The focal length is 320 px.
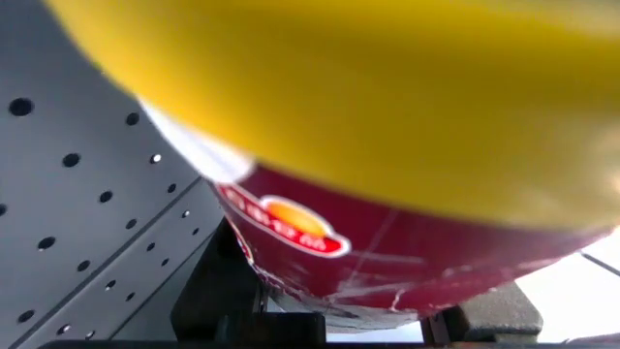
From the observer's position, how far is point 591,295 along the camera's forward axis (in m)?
0.214

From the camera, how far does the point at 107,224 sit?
0.143m

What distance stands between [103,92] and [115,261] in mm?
89

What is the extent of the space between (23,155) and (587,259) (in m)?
0.325

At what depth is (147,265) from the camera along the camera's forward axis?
0.590 feet

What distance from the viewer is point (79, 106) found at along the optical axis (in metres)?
0.106

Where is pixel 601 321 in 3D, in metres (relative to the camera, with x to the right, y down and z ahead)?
(0.185, 0.092, 0.204)

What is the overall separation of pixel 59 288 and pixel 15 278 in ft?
0.071

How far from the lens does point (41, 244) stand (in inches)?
4.76

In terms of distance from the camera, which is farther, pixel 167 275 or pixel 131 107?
pixel 167 275

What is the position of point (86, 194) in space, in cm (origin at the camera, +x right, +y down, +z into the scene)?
(-8.8, 0.7, 12.6)

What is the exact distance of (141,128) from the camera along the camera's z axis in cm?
13.3

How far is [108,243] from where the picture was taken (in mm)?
149

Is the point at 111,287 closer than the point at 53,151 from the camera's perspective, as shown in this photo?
No

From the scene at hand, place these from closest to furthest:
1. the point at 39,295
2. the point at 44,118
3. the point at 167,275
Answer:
1. the point at 44,118
2. the point at 39,295
3. the point at 167,275

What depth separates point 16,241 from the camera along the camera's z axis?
11.1cm

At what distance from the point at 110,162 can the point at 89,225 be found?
30 millimetres
